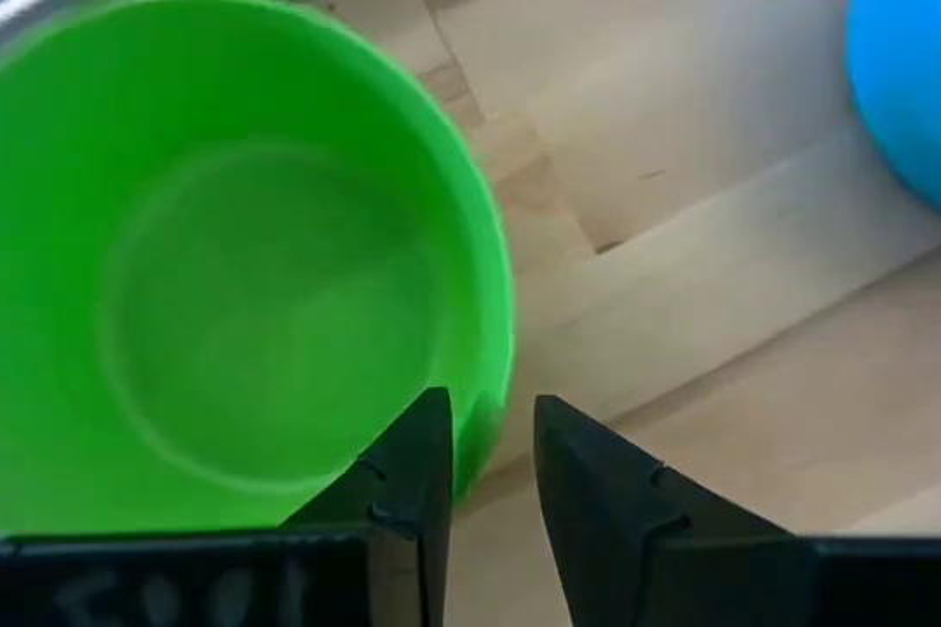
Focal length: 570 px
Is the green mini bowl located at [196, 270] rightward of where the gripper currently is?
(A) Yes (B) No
B
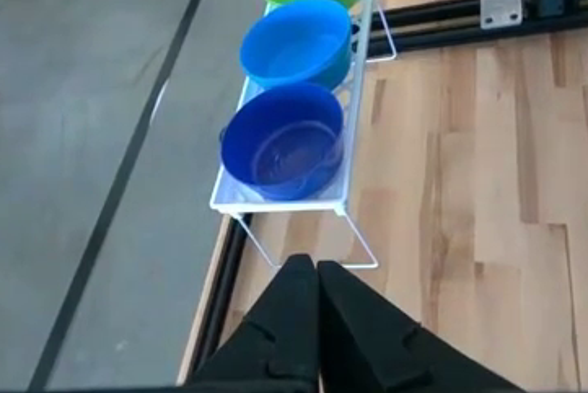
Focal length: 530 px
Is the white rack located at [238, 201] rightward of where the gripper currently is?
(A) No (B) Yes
A
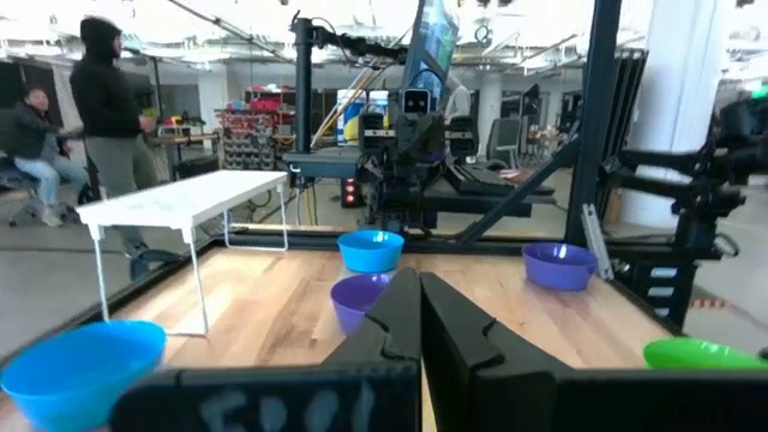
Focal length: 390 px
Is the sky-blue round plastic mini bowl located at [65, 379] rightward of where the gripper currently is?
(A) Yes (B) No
B
